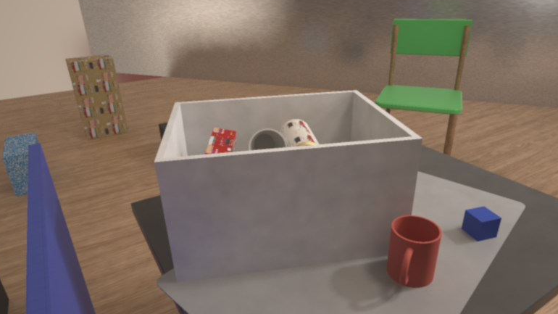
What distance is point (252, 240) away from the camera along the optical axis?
23.72 inches

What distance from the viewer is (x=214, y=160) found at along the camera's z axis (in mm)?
536

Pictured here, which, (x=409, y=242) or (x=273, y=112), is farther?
(x=273, y=112)

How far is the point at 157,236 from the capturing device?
28.92 inches

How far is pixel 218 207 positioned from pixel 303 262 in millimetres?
182

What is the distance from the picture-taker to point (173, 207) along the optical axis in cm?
55.6

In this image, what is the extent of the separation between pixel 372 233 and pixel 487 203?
339 mm

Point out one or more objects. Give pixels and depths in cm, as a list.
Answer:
- block [481,223]: 67.1 cm
- mug [413,251]: 56.1 cm

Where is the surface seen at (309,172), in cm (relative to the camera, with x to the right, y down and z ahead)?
(4.6, 2.3, 56.7)

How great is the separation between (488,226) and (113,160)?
239.4cm

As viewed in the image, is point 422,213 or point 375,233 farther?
point 422,213

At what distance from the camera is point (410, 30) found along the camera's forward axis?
2176mm

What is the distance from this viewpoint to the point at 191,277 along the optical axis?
614 mm

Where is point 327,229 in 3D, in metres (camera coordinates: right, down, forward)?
(0.081, 0.120, 0.617)

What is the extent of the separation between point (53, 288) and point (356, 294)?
1.345ft

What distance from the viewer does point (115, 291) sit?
1.430 meters

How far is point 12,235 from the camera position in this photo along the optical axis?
1786 millimetres

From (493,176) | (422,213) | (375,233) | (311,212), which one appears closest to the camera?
(311,212)
